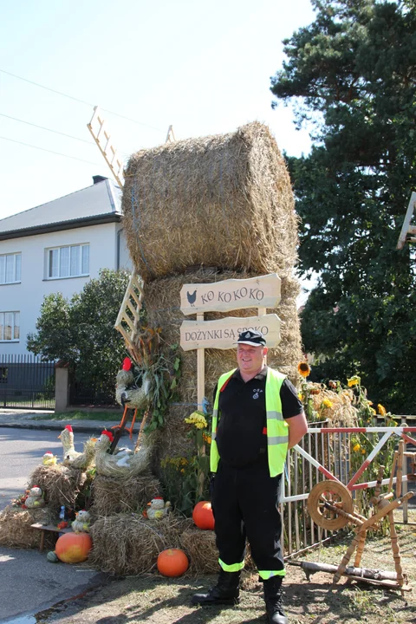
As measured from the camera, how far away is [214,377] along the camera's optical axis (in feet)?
18.0

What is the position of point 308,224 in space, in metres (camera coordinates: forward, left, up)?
(14.41, -2.43, 2.14)

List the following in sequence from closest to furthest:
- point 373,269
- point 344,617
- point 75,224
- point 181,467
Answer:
point 344,617 → point 181,467 → point 373,269 → point 75,224

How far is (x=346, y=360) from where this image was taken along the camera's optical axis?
14.4 meters

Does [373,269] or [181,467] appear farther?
[373,269]

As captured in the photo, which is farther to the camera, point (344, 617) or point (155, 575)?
point (155, 575)

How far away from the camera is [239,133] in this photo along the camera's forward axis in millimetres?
5539

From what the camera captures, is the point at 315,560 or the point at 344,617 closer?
the point at 344,617

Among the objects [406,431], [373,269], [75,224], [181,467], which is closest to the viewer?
[406,431]

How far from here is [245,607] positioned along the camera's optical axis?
396 centimetres

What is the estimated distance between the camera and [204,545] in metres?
4.61

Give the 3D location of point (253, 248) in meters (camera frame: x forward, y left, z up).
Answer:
(5.58, -0.43, 0.60)

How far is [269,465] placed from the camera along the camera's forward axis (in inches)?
151

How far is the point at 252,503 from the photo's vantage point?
12.6ft

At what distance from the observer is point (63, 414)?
19734mm

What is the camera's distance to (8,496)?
752cm

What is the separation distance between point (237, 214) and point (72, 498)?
3.17 metres

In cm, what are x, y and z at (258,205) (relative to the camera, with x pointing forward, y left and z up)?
(554, -47, 99)

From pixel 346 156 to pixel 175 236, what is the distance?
10.5 meters

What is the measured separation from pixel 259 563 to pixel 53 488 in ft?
8.78

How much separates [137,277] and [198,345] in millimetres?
1420

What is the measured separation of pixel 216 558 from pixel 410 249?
10.4 metres

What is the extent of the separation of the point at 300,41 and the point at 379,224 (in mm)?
7843
